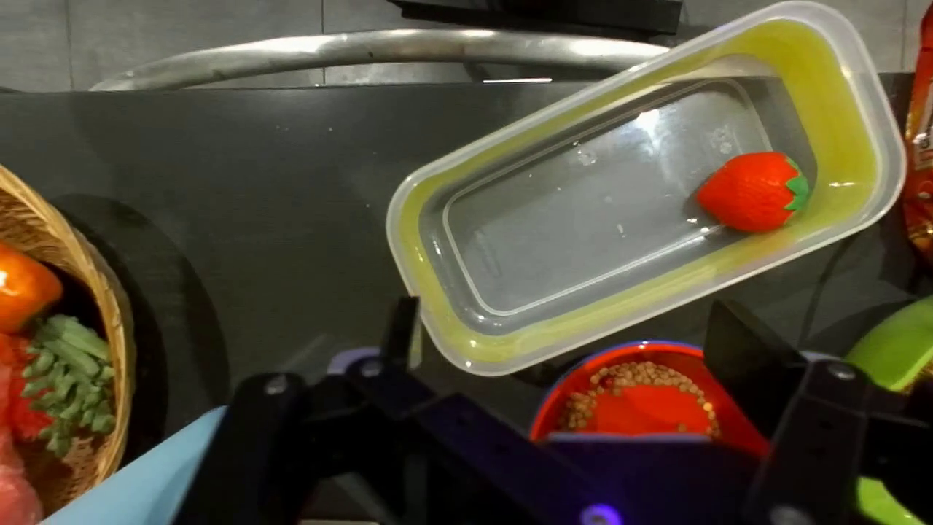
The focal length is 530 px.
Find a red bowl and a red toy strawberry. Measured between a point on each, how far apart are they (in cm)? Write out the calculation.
Red bowl: pixel (633, 415), depth ≈ 32.6 cm
Red toy strawberry: pixel (754, 191), depth ≈ 27.3 cm
Offset in the image plane ≈ 13.7 cm
Depth offset = 32.6 - 27.3 = 5.3 cm
Straight-line distance = sqrt(offset in the image plane^2 + depth offset^2) = sqrt(13.7^2 + 5.3^2) = 14.7 cm
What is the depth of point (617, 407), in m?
0.325
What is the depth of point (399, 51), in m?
0.398
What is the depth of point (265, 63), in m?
0.408
